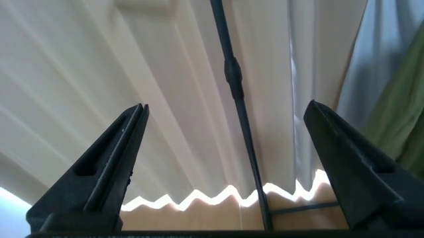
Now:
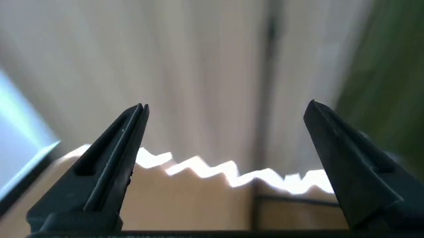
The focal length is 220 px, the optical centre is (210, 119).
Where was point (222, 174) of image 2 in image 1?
[225, 200]
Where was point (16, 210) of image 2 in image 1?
out of view
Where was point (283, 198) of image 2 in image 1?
[291, 209]
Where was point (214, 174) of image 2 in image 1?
[218, 203]
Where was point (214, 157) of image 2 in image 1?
[212, 188]
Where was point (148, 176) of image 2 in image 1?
[153, 224]
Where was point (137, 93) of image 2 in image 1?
hidden
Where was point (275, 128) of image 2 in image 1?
[263, 146]
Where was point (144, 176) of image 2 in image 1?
[148, 225]
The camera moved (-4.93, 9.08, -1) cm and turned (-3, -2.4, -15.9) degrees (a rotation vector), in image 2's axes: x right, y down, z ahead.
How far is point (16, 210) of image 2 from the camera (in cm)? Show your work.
Same point in image 1: out of view, so can't triangulate
Depth by eye ≈ 120.0 cm
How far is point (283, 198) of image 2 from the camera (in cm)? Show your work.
Same point in image 1: (291, 209)
Lens distortion: small
Without the rotation = (291, 209) rotated by (3, 2.4, 15.9) degrees = (273, 217)
Disparity in y = 217 - 198 = 19 px
Pixels from centre = 217 - 119 = 98 px
Depth = (focal length · move down - pixels from centre · move ahead) / disparity = (220 · 9.08 - 98 · (-1)) / 19 = (1997.6 - (-98)) / 19 = 2095.6 / 19 = 110.3 cm
